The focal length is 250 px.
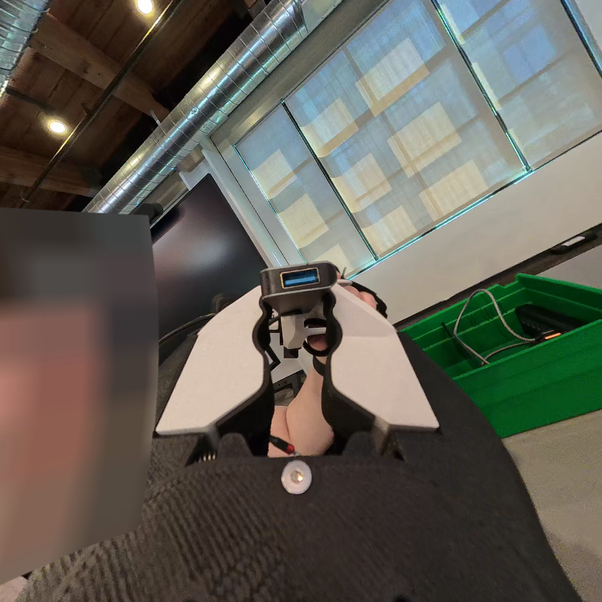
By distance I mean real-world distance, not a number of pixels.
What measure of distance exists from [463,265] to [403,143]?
137.1cm

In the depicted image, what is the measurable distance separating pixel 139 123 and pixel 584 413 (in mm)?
3776

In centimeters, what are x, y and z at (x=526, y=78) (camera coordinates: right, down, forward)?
(197.2, -194.7, 221.1)

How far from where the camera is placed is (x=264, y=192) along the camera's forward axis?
2991 mm

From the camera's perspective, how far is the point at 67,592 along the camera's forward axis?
38 mm

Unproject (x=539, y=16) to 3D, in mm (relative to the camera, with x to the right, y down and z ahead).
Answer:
(1995, -2381, 2116)

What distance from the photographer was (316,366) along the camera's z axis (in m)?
0.330

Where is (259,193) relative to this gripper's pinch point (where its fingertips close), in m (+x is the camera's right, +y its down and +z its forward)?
(-0.481, -1.254, 2.811)

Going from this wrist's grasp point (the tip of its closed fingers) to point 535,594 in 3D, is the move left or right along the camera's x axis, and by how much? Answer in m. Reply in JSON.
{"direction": "right", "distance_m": 0.036}

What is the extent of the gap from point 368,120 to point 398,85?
379mm

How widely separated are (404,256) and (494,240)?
820 mm

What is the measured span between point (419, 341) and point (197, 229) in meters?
1.527

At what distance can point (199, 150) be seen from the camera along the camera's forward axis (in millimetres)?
2754

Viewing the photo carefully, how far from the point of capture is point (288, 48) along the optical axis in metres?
2.033

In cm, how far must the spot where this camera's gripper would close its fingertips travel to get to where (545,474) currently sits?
31.7

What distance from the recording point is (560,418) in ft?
0.924

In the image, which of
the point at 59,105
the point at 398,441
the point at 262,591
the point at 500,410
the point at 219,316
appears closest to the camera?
the point at 262,591

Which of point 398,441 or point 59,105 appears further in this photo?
point 59,105

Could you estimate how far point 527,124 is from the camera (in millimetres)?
2267

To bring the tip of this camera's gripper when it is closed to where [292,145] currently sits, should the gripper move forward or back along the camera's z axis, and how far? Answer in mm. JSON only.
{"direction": "forward", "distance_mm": 2662}

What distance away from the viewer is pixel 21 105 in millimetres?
2069

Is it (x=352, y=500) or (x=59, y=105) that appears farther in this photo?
(x=59, y=105)

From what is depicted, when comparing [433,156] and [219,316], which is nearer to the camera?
[219,316]

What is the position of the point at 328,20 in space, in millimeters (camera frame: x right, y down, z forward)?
(256, -2651, 2385)

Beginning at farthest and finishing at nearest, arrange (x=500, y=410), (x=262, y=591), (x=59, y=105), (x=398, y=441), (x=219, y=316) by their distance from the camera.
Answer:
(x=59, y=105), (x=500, y=410), (x=219, y=316), (x=398, y=441), (x=262, y=591)

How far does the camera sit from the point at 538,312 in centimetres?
39.1

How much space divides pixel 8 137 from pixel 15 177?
1.192 ft
